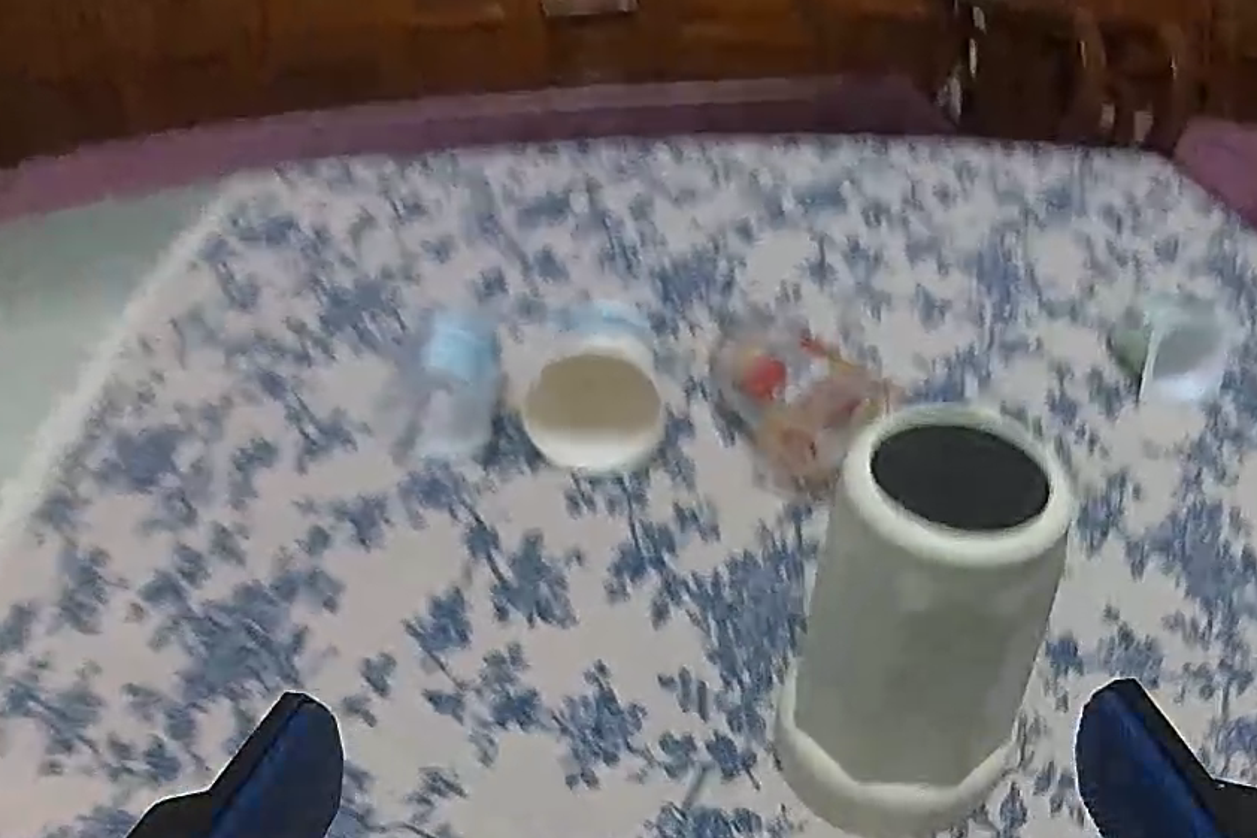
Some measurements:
Toward the white paper cup at <591, 402>: must the small green cup at <1171, 342> shift left or right in the frame? Left.
which way does the pale green cup at <924, 619> move in the image to get to the small green cup at <1171, 342>, up or down? Up.
Answer right or left: where is the white paper cup at <591, 402> relative to the pale green cup at <924, 619> in the photo? Left.
Would you say the white paper cup at <591, 402> is wider than 20 cm? Write 1 for yes and 0 for no. 0
Depth from the camera, the pale green cup at <924, 619> as reference: is the white paper cup at <591, 402> closer or farther? Farther.
